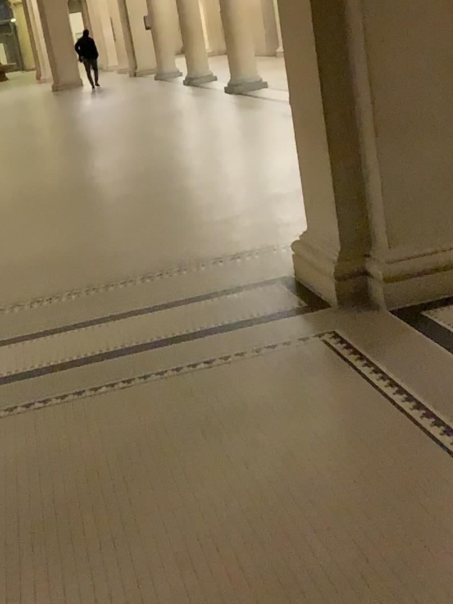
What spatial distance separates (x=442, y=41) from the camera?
4.48 m

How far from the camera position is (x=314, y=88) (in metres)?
4.64

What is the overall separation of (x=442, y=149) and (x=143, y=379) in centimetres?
190

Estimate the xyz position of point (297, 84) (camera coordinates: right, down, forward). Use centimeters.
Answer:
(37, -113, 468)

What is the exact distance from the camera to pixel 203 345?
461cm

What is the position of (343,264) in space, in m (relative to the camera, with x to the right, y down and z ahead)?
(0.62, -0.20, 4.81)

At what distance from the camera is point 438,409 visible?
139 inches

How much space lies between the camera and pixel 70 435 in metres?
3.84

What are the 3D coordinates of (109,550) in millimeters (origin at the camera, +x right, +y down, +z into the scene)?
(-379, 796, 2964)

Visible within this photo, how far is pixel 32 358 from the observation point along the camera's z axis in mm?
4747

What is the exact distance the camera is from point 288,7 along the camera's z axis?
4.51 m

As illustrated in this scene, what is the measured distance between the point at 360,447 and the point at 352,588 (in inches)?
32.3

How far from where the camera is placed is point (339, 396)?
12.5 ft

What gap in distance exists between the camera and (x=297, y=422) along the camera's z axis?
11.9 feet
